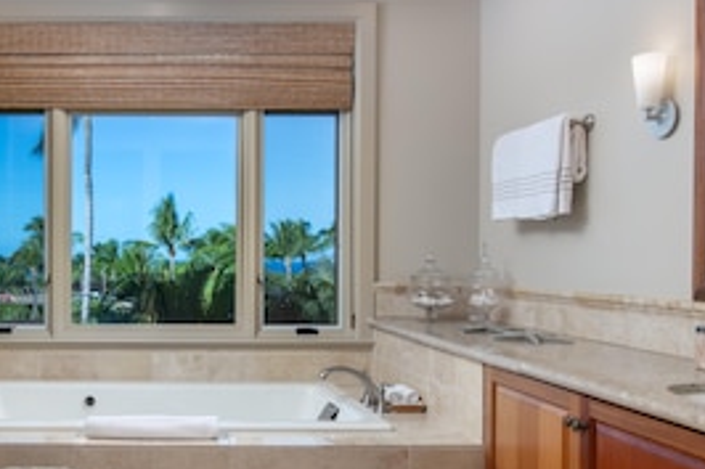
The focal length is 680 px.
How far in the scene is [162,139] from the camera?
137 inches

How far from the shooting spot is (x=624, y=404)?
6.07 feet

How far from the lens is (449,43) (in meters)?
3.72

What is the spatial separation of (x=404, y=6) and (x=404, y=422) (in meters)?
2.07

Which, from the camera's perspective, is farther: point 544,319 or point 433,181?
point 433,181

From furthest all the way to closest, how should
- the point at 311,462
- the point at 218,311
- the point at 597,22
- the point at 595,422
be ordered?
the point at 218,311 > the point at 597,22 > the point at 311,462 > the point at 595,422

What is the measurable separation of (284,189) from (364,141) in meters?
0.46

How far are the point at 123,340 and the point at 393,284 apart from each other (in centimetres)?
139

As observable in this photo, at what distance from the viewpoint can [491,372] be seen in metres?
2.52

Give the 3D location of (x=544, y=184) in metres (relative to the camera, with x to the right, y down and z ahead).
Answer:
(0.70, -0.19, 3.01)

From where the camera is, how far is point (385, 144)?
3.62m

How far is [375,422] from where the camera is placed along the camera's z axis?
2652 millimetres

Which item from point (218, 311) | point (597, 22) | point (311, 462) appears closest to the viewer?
point (311, 462)

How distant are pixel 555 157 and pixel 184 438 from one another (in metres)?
1.78

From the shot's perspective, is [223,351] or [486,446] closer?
[486,446]

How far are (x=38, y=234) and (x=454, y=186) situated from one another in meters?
2.13

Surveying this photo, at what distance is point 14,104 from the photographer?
3.14 meters

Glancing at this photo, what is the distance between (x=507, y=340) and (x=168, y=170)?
71.2 inches

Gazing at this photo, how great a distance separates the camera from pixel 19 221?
3.23 meters

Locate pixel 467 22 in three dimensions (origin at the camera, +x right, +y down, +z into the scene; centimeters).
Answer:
(51, -105, 374)

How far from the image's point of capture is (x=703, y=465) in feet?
5.35

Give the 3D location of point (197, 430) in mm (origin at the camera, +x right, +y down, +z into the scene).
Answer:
(-548, 691, 2314)

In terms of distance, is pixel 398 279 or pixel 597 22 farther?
pixel 398 279
